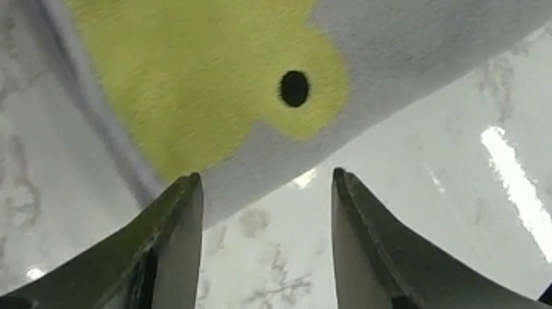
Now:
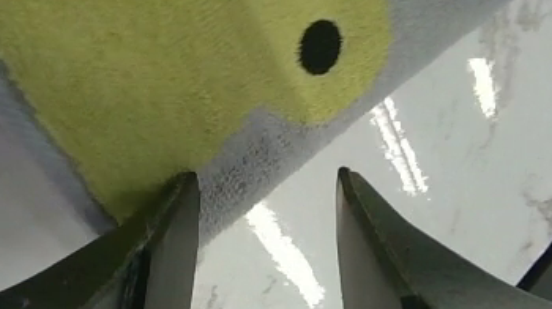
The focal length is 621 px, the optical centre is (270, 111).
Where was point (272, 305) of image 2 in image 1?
[324, 264]
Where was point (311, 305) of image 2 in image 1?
hidden
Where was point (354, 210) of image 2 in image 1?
on the gripper
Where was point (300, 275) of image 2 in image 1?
hidden
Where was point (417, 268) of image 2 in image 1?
on the gripper
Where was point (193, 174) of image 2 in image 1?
on the gripper
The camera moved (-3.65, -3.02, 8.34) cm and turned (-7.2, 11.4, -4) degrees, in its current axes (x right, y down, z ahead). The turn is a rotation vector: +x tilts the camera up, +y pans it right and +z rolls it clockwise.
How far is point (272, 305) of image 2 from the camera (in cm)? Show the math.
Match in image 1: (324, 264)
Lens distortion: small
Corrected for the turn = (324, 264) rotated by (7.2, -11.4, 4) degrees = (192, 183)
Shift in y = 183 - 305 = -122 px
Pixels from centre = 183 - 111 = 72 px
Depth = (focal length * move down - pixels from centre * move ahead) / shift = (621 * (-3.02) - 72 * 8.34) / (-122) = (-1875.42 - 600.48) / (-122) = -2475.9 / (-122) = 20.3 cm
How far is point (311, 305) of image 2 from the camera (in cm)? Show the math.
Match in image 1: hidden, so can't triangulate
Depth ≈ 21.6 cm
